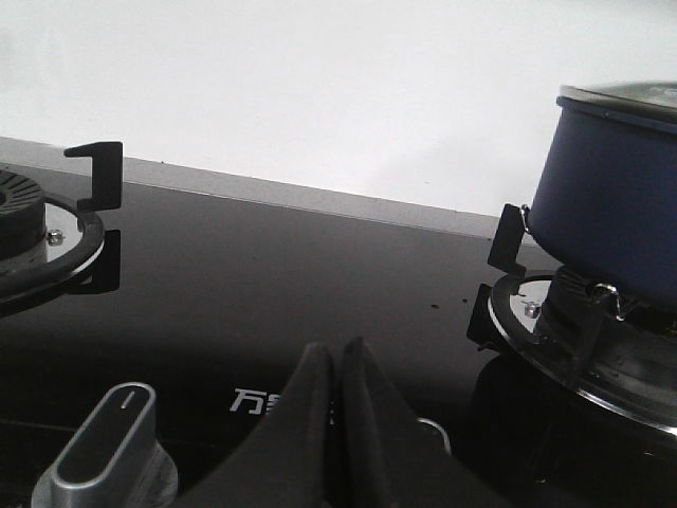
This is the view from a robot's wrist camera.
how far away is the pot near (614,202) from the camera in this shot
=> 0.256 m
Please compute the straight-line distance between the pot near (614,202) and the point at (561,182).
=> 0.035 m
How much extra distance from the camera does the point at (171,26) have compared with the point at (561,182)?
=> 0.223 m
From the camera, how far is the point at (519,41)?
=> 0.520 m
